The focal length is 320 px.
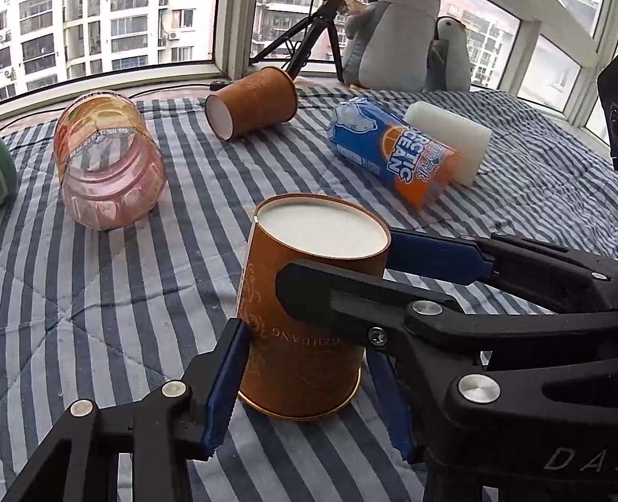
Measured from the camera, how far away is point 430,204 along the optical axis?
299mm

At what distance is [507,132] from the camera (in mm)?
534

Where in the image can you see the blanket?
[16, 304]

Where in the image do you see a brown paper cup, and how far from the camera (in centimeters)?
(297, 374), 12.5 centimeters

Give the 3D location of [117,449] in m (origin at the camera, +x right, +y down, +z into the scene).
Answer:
(-0.050, 0.052, 0.062)

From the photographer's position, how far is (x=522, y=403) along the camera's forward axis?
40 mm

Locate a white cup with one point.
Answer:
(452, 141)

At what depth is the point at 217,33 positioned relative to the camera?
48.1cm

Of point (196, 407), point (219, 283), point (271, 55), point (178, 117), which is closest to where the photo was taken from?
point (196, 407)

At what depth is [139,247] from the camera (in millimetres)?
211

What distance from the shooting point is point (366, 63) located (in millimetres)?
540

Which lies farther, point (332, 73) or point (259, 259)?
point (332, 73)

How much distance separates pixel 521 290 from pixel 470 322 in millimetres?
72

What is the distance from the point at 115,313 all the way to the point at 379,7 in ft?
2.113

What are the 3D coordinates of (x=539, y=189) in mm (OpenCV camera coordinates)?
(348, -90, 393)

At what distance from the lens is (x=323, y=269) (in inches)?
3.76

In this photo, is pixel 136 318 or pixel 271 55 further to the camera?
pixel 271 55

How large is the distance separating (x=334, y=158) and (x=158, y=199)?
185mm

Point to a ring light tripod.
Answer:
(306, 41)

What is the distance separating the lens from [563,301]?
0.323ft

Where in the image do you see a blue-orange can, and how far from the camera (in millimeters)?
[394,153], 274 millimeters

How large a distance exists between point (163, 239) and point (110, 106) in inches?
4.50

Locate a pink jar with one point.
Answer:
[109, 162]
